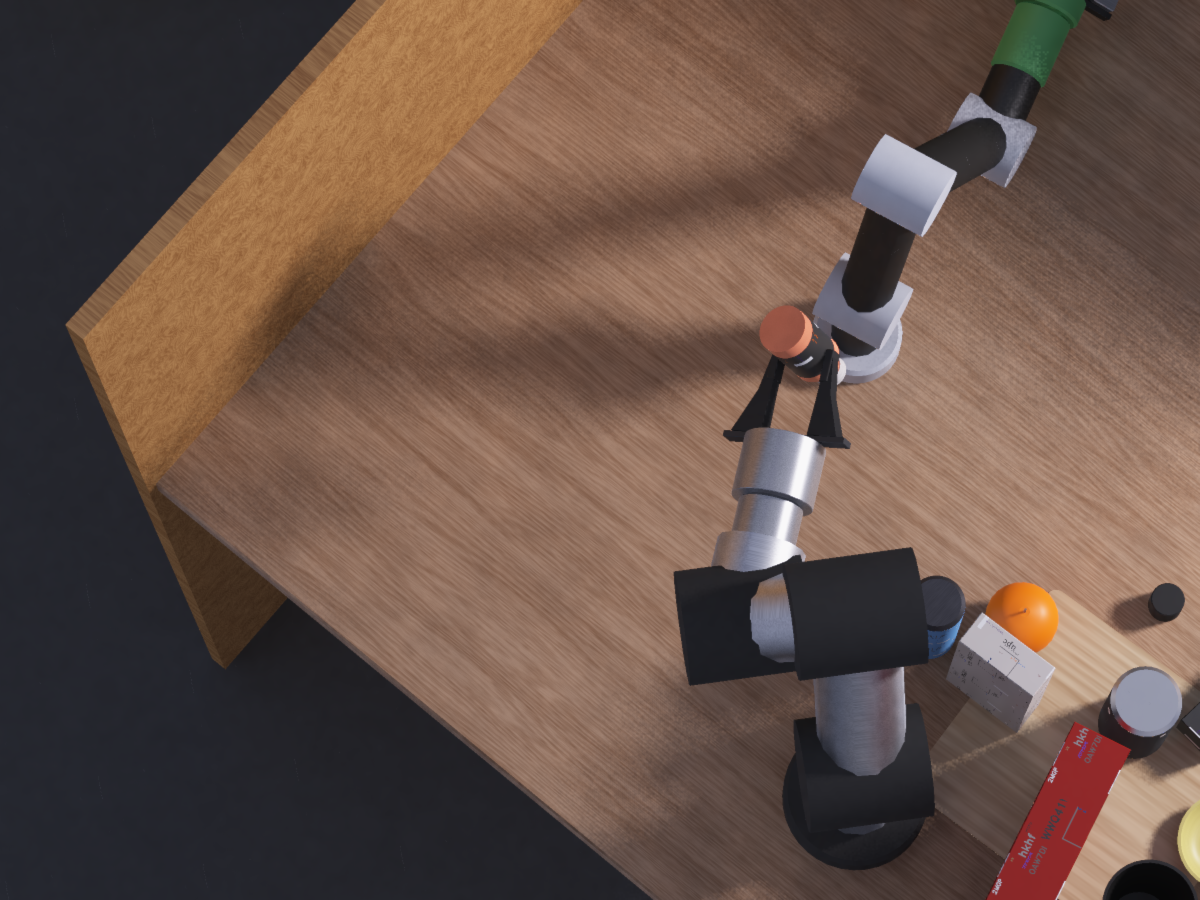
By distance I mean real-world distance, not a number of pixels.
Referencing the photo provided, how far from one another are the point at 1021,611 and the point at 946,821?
21.1 centimetres

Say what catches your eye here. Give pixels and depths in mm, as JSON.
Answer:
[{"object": "box", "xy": [999, 672], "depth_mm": 4104}, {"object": "cylinder", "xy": [1166, 602], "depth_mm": 4270}]

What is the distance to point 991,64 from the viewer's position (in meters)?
4.36

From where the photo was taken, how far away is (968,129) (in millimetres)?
4230

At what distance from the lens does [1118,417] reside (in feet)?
14.25

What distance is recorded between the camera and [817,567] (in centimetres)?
392.8

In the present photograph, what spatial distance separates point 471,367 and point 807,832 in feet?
1.84

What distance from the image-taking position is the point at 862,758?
13.207 ft

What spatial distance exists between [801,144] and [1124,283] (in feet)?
1.12

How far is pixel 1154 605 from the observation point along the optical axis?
4269 millimetres

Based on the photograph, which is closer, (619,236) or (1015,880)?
(1015,880)

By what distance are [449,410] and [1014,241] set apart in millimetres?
574

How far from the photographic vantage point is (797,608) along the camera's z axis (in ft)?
12.80

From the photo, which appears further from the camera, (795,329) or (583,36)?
(583,36)

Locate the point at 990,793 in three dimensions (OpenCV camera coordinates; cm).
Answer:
(36.8, 32.4, 425.2)

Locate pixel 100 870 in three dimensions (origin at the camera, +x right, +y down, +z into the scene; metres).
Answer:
(-0.565, 0.475, 5.100)

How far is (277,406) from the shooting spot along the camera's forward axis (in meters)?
4.35

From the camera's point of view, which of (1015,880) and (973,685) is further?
(973,685)
